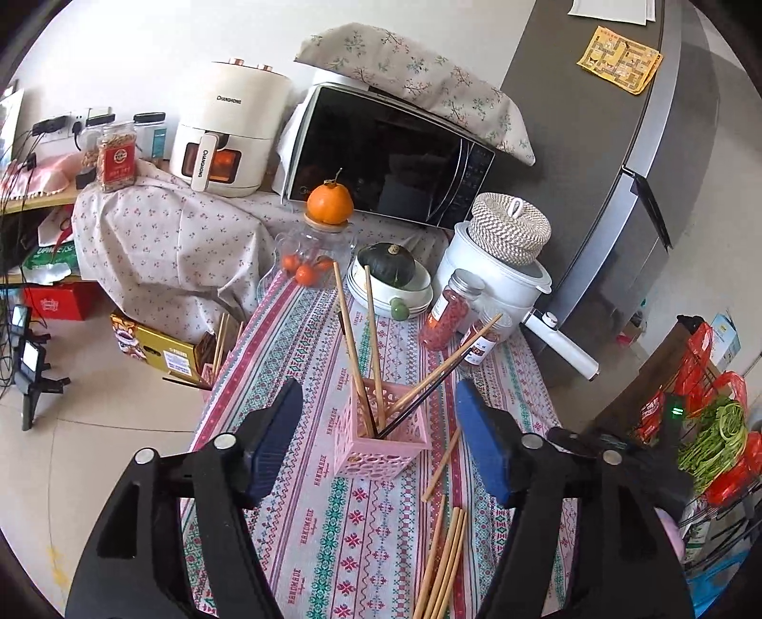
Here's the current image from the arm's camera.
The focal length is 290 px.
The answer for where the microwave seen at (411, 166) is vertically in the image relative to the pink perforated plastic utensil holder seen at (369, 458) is up.
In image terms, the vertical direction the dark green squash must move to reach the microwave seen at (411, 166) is up.
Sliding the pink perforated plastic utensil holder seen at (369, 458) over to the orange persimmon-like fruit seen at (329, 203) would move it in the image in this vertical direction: up.
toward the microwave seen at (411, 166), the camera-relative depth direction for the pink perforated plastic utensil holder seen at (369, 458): farther
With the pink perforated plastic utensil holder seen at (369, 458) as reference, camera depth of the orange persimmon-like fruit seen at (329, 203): farther.
